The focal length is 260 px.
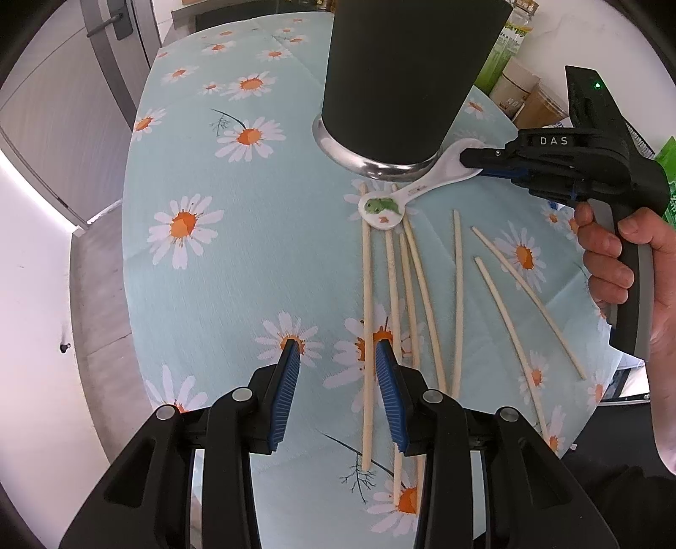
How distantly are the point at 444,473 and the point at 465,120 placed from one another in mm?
332

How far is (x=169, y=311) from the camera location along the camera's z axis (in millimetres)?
142

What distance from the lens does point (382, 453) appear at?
0.13 meters

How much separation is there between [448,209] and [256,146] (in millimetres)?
166

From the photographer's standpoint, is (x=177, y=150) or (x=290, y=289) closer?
(x=290, y=289)

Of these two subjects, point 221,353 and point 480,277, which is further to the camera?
point 480,277

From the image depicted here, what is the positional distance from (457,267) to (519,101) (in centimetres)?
29.4

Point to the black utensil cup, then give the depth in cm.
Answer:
[405,71], 10.8 cm

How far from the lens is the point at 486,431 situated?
63 mm

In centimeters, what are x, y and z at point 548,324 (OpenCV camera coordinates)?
(17.9, 3.7, 16.9)

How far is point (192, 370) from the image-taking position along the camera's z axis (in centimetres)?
13.3

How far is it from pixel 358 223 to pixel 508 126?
291mm

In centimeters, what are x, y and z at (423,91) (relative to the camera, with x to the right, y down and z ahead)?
(5.0, -11.4, 12.0)

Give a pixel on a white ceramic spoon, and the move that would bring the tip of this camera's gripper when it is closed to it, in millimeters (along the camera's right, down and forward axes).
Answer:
[422, 188], offset (65, -108, 57)

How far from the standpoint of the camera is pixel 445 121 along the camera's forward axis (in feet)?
0.50

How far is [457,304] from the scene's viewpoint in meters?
0.16

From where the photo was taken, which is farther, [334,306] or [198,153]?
[198,153]

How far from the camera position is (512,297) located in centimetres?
17.2

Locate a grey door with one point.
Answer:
(113,25)

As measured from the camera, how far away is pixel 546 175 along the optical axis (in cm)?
16.1
